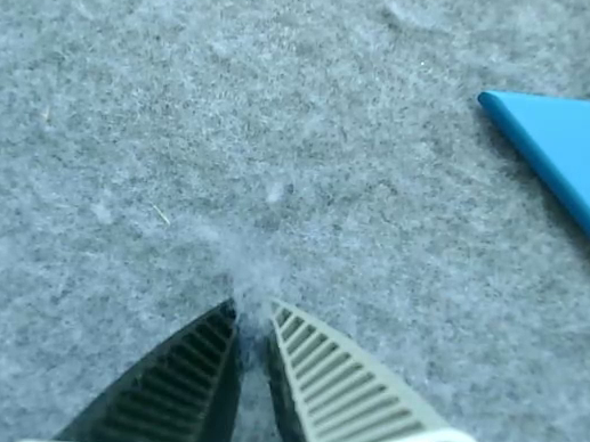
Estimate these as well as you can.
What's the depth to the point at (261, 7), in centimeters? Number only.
13.6

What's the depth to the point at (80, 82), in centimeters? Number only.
13.4

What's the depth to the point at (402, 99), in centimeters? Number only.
13.4

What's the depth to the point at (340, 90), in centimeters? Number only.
13.4

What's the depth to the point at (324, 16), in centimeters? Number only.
13.5

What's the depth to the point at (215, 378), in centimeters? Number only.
10.0

